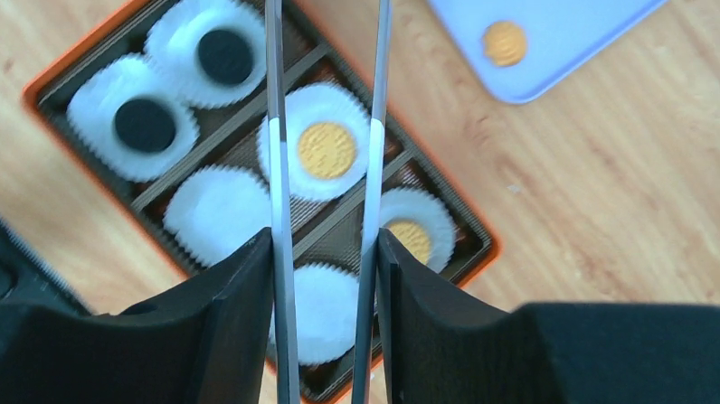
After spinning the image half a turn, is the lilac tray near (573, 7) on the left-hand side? yes
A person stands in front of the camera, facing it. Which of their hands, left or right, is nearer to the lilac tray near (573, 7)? left
